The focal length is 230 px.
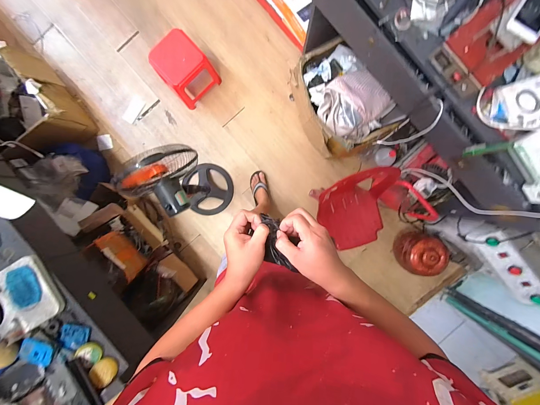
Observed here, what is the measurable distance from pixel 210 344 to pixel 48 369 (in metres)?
0.790

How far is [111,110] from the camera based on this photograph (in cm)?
142.5

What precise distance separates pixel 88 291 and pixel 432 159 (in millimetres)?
1473

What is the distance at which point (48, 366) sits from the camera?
2.263 feet

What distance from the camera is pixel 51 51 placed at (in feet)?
4.526

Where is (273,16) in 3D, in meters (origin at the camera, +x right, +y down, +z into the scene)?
(0.018, -1.092, 1.353)

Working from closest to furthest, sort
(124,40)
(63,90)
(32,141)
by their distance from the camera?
1. (32,141)
2. (63,90)
3. (124,40)

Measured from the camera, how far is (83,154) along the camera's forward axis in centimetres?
123.5

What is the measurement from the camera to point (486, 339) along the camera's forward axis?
1.542 metres

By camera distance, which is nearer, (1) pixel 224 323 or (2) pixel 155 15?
(1) pixel 224 323

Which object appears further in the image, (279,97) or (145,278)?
(279,97)

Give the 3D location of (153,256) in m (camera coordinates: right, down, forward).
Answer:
(-0.649, 0.303, 1.283)

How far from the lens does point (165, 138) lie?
144.8cm

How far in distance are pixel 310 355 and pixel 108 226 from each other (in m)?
1.322

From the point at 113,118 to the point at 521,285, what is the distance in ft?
7.492

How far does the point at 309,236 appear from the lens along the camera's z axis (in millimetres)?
376

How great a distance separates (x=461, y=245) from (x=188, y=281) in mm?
1498

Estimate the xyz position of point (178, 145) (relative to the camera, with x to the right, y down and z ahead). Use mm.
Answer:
(-376, -235, 943)

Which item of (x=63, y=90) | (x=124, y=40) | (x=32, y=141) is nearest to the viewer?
(x=32, y=141)

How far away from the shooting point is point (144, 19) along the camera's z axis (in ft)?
4.648

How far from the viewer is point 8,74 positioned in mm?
1173

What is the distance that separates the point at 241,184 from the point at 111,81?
101.1 cm

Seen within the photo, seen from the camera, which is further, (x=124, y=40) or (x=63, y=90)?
(x=124, y=40)
